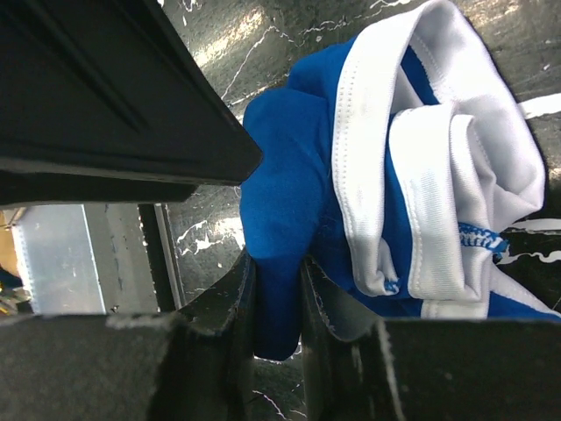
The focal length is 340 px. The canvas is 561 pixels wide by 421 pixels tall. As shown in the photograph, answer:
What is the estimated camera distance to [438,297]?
0.340ft

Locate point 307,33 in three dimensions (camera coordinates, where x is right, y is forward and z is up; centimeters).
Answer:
(1.0, 15.0, 7.9)

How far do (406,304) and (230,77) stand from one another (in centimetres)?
14.5

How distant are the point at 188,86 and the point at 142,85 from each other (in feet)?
0.041

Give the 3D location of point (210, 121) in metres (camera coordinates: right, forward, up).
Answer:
(-0.021, 0.098, 0.026)

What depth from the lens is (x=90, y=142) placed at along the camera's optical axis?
0.081 m

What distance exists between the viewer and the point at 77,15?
77 millimetres

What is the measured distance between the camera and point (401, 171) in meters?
0.105

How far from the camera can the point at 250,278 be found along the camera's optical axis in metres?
0.110

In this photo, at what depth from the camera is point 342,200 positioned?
11.9cm

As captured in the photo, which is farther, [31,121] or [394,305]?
[394,305]

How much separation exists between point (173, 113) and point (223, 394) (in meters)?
0.070

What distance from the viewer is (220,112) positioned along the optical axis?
9.9 centimetres

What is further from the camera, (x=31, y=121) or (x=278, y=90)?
(x=278, y=90)

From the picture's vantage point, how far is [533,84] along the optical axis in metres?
0.100

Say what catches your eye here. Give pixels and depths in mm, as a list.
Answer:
- underwear (280, 194): 120 mm

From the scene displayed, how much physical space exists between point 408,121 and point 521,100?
0.035 metres

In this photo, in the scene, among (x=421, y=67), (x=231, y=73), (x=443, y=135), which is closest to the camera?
(x=443, y=135)
